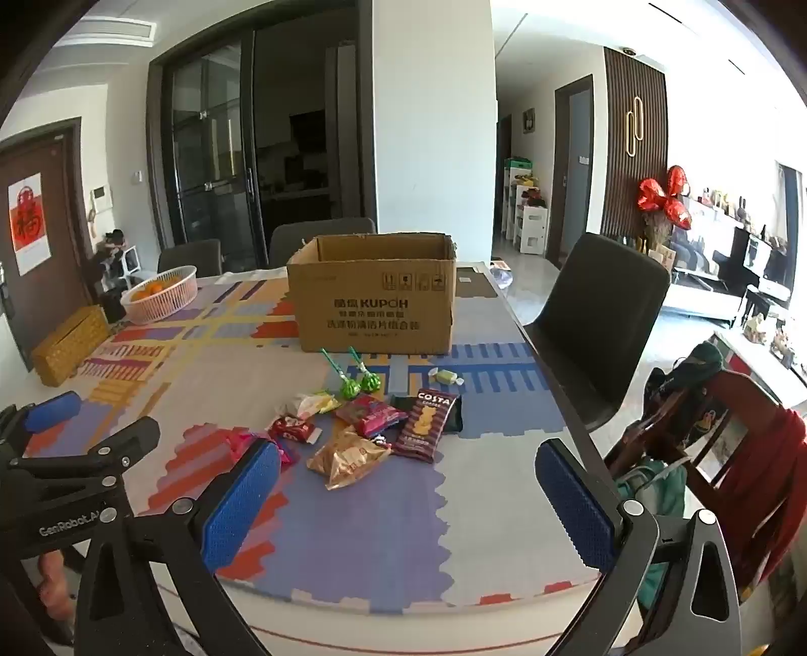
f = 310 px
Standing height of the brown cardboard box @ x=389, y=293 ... 15.1 cm
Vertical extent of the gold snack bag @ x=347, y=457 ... 4.1 cm
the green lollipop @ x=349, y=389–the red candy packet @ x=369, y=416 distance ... 6.6 cm
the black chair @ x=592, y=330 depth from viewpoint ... 72.5 cm
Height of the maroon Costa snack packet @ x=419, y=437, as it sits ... 2.3 cm
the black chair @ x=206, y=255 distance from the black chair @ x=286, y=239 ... 31.6 cm
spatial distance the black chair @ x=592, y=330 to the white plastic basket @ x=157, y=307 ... 113.8 cm
